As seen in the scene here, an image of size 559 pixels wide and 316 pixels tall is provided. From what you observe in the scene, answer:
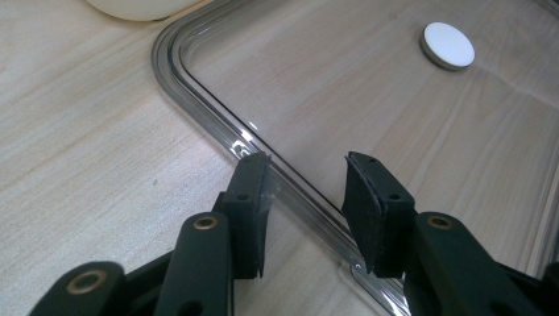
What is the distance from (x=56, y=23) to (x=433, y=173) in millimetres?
185

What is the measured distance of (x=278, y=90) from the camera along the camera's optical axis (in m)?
0.14

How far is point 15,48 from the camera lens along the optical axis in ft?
0.37

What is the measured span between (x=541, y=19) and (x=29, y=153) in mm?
348

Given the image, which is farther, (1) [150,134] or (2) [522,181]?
(2) [522,181]

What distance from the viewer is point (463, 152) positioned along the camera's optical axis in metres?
0.15

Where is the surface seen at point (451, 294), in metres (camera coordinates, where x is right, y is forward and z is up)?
(0.030, 0.050, -0.024)

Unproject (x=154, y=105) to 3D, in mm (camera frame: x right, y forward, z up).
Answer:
(-52, 119, 22)

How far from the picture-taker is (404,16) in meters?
0.19

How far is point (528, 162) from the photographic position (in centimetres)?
16.0

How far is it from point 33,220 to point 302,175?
0.10m

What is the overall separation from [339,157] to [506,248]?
9.0 cm

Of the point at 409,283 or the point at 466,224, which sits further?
the point at 466,224

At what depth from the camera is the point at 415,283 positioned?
0.07 metres

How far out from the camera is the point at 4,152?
0.10m

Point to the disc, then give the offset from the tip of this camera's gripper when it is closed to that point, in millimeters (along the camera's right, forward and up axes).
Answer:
(447, 44), offset (95, 63, 78)

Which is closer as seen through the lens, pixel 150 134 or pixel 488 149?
pixel 150 134

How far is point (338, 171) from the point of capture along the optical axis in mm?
127
